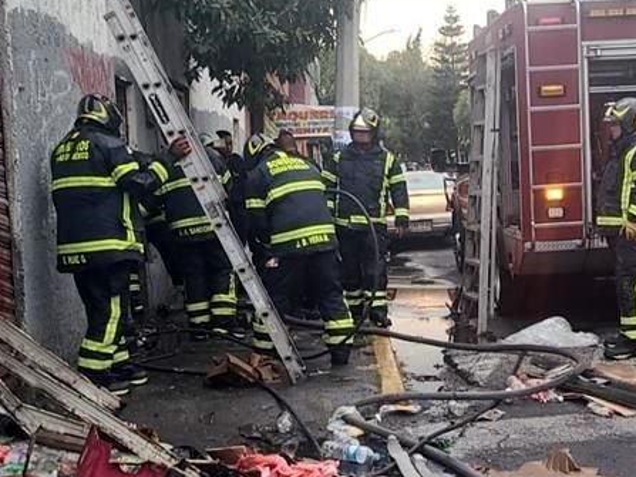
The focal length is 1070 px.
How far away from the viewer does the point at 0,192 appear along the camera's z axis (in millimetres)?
6863

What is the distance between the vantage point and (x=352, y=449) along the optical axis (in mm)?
5526

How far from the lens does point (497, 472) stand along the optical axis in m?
5.45

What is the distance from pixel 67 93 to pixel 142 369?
2.20m

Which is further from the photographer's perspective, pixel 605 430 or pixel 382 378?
pixel 382 378

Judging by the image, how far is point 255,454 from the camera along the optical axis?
5.47 metres

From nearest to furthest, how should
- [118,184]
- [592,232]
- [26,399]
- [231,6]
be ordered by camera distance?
[26,399] < [118,184] < [592,232] < [231,6]

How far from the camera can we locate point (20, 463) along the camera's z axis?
5.12 metres

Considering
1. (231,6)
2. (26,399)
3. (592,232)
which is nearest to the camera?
(26,399)

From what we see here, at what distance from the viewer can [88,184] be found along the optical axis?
691 centimetres

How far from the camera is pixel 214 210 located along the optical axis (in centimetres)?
709

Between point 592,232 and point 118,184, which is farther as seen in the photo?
point 592,232

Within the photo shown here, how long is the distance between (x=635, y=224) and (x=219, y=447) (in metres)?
3.95

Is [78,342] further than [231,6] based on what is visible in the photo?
No

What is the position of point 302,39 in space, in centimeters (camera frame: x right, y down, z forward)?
(-19, -239, 1299)

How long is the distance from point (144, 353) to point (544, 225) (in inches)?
139

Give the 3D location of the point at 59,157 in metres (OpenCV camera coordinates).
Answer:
(-1.70, -0.53, 7.03)

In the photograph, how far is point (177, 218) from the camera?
8978mm

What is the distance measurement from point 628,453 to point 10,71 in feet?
14.7

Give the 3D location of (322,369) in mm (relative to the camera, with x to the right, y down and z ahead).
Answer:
(32, 1004, 8139)

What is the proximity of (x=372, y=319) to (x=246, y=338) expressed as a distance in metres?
1.23

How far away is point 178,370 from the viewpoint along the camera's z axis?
8086 millimetres

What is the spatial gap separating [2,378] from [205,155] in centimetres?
233
